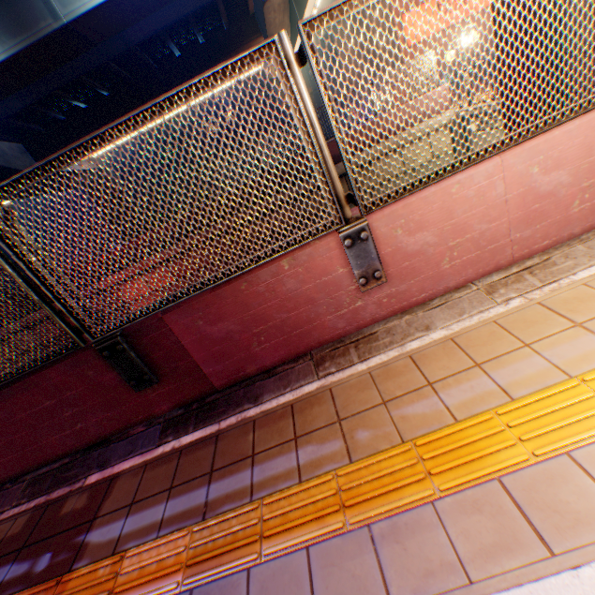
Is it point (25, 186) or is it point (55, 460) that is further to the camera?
point (55, 460)

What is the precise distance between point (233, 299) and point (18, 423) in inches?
98.6

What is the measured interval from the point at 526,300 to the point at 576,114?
130cm

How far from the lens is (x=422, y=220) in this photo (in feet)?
8.04

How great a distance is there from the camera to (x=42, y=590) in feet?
6.59

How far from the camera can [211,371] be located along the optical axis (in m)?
2.88

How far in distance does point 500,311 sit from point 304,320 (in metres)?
1.59

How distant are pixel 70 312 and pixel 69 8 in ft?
43.5

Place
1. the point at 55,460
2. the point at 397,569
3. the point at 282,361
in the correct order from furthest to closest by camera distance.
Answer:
the point at 55,460 → the point at 282,361 → the point at 397,569

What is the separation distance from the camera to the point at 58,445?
308cm

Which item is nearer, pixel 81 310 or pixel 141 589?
pixel 141 589

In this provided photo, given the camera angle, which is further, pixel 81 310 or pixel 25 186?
pixel 81 310

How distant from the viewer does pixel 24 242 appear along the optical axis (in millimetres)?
2196

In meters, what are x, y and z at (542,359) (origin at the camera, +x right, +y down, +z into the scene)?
(1.55, 0.39, 1.89)

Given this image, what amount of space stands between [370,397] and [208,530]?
135 cm

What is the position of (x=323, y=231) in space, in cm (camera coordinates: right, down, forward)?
(20, -49, 223)

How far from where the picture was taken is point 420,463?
5.52 feet

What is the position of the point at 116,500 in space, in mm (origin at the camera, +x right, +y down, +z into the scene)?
(-1448, 1630, 2402)

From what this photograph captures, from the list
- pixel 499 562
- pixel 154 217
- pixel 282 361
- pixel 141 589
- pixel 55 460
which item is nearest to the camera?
pixel 499 562

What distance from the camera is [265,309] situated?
265 centimetres

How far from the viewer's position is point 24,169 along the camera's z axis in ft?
64.6

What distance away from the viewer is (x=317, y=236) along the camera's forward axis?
7.21ft

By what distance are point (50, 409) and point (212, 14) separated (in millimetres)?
22870
